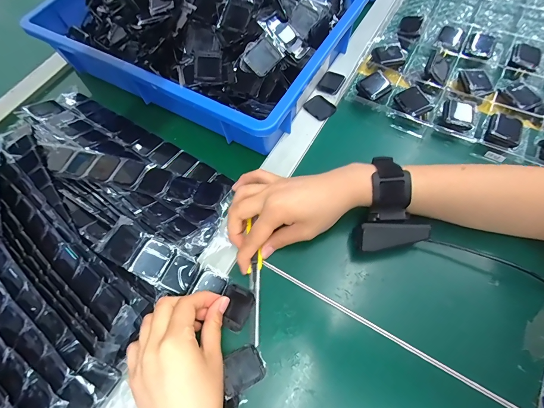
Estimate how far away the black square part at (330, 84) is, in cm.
41.5
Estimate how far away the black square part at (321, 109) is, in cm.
39.9
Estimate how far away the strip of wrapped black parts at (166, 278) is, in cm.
29.8
